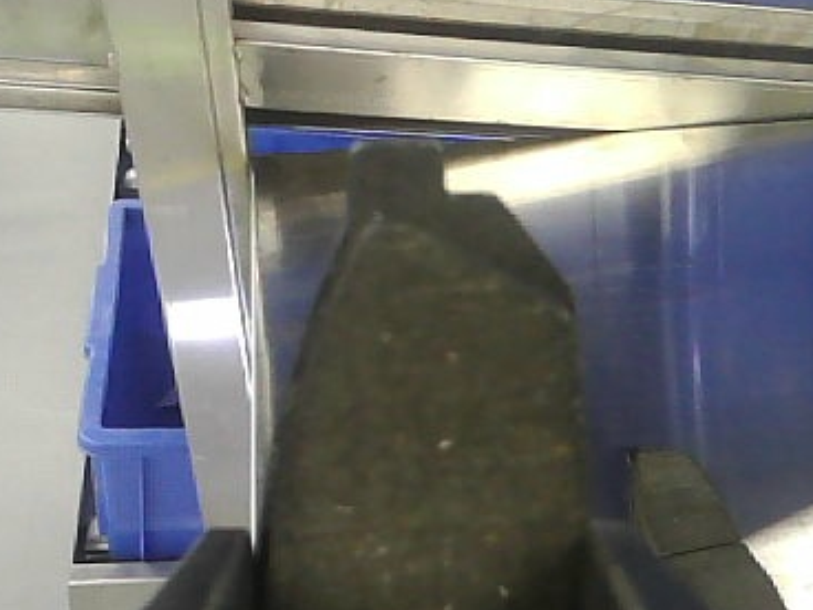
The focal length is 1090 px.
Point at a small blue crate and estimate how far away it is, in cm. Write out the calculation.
Pixel: (135, 398)
Edge pixels: (100, 268), (156, 559)
Size in pixels = √((156 − 100)² + (559 − 268)²) = 296 px
Real size ≈ 26.4 cm
Depth = focal length × real size / size in pixels = 1090 × 26.4 / 296 = 97.2 cm
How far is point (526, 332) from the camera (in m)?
0.111
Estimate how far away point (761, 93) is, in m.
0.661
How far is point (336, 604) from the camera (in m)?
0.106
